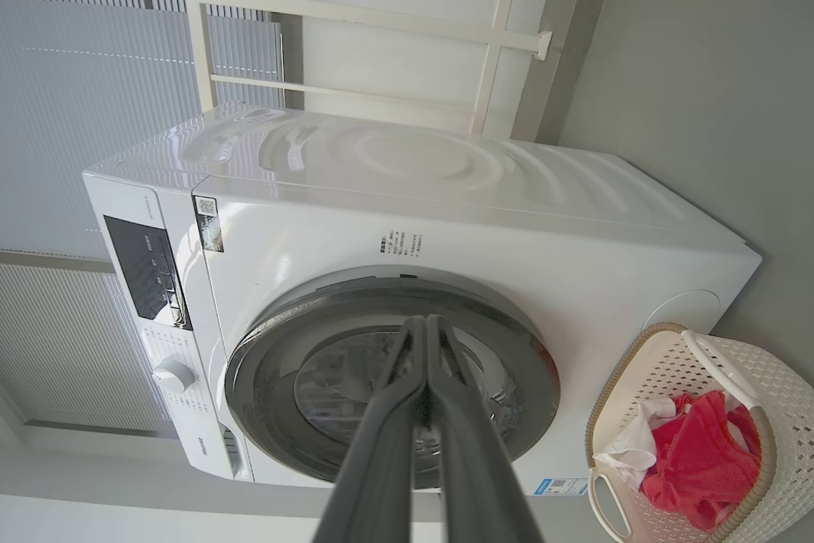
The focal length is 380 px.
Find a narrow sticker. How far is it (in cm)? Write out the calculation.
Location: (208, 222)
Opposite edges: (204, 197), (212, 250)
Size in pixels = √((212 − 204)² + (250 − 197)²) = 54 px
True size ≈ 6.2 cm
Depth = focal length × true size / size in pixels = 380 × 6.2 / 54 = 43.6 cm
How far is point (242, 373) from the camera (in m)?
0.479
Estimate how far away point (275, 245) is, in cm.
42.4
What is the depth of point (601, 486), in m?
0.531
